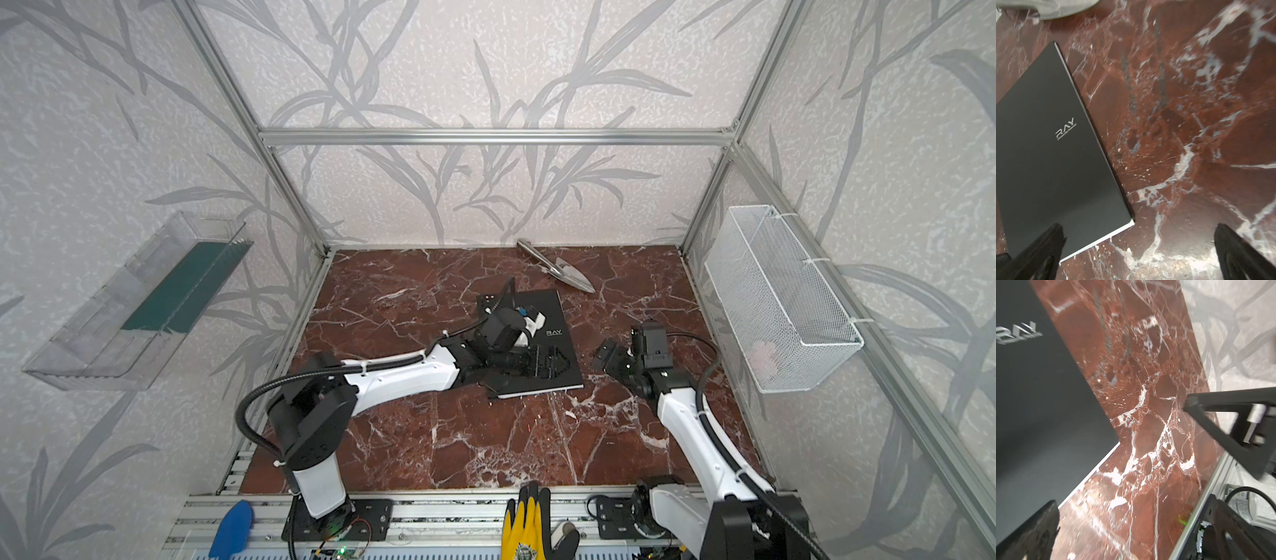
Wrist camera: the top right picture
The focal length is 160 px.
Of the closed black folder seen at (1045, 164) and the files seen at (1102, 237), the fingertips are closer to the files.
